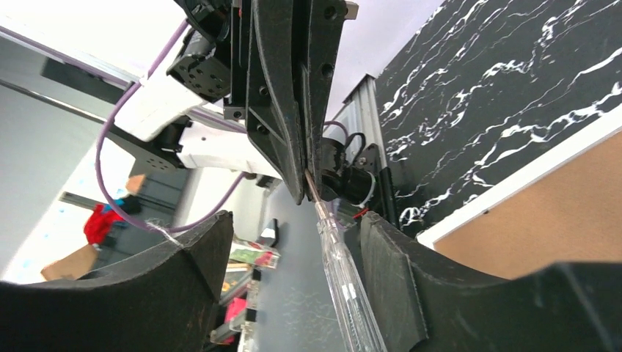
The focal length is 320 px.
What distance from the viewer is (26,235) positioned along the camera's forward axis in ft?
7.22

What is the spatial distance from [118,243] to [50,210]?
2.347 ft

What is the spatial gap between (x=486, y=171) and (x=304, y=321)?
1.363ft

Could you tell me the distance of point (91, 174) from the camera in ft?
8.18

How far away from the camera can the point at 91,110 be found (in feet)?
8.61

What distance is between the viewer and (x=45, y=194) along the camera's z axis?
2323 millimetres

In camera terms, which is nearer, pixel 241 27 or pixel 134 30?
pixel 241 27

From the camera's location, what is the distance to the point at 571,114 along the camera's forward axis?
1.022 ft

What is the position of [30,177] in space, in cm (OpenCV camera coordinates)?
(-206.9, -1.6, 231.4)

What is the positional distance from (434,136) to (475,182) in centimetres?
11.8

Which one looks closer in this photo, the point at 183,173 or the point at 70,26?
the point at 70,26

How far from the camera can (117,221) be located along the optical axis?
2106 millimetres

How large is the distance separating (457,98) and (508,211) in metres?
0.21

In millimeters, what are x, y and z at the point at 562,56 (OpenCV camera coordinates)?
(273, -134, 341)

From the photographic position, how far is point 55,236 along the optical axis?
2270 millimetres

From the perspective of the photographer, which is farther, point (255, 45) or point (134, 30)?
point (134, 30)

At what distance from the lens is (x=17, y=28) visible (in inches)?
26.57
